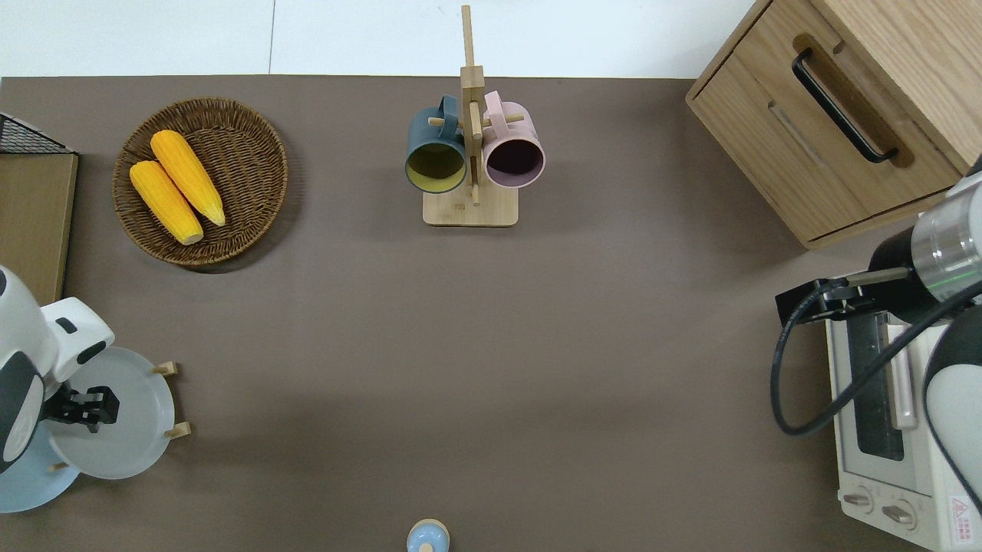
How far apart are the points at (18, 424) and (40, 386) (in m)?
0.04
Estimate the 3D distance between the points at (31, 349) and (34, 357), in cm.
2.0
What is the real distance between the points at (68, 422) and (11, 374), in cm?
24.2
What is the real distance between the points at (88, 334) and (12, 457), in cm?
15.4
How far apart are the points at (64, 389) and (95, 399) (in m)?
0.04
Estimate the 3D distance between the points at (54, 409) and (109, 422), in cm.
8.5
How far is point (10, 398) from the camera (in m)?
0.41
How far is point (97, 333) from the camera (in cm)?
55.7
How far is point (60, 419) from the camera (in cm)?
60.2
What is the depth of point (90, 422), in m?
0.64
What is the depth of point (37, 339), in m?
0.46
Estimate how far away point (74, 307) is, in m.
0.56
